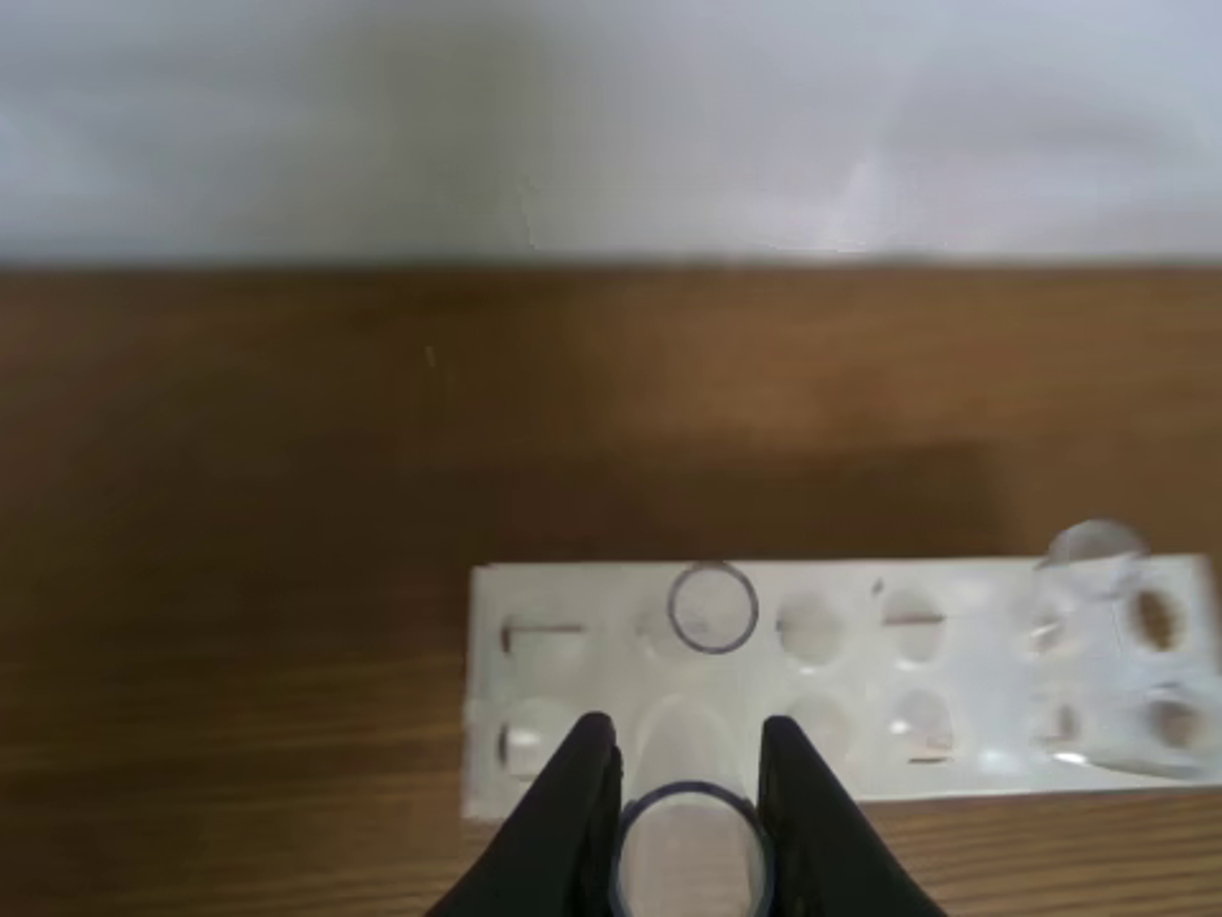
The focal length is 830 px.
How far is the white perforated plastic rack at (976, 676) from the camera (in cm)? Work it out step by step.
Actual size ≈ 5.2 cm
Opposite edges: (855, 562), (866, 799)
Apparent size = √((866 − 855)² + (799 − 562)²) = 237 px
Depth = focal length × actual size / apparent size = 830 × 5.2 / 237 = 18.2 cm
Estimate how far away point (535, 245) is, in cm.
31.1
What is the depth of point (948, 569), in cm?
19.2
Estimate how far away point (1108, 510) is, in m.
0.307
